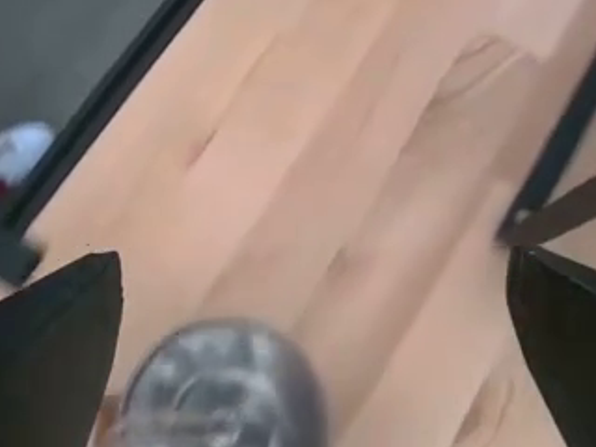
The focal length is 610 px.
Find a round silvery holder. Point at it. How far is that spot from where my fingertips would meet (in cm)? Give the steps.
Where the fingertips would meet: at (319, 272), depth ≈ 10.9 cm
Round silvery holder: at (237, 397), depth ≈ 19.5 cm
Forward = object depth − fingertip depth = 19.5 − 10.9 = 8.6 cm
Right of the fingertips ≈ -1.8 cm
Down from the fingertips ≈ 5.6 cm
Straight-line distance = √(forward² + right² + down²) = √(8.6² + (-1.8)² + 5.6²) = 10.4 cm
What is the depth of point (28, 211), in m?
0.34
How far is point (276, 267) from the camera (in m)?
0.32
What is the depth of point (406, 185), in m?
0.33
